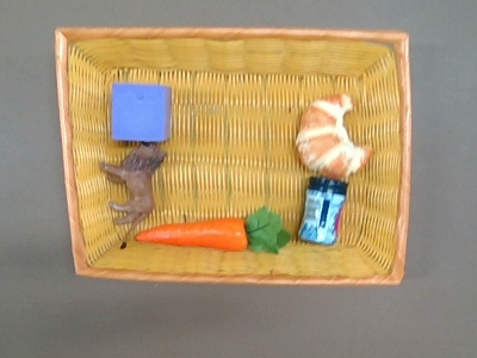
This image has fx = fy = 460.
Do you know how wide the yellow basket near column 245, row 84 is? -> Looks like 0.39 m.
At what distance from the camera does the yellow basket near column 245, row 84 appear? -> That's 0.57 m.
